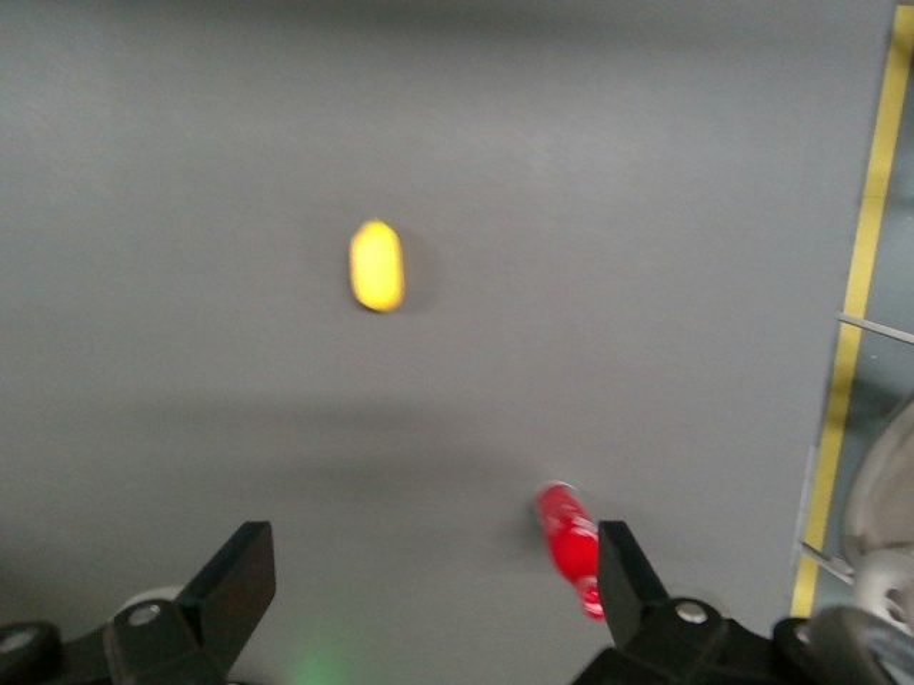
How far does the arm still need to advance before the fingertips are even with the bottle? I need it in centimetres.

35.6 centimeters

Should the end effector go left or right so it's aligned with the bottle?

Right

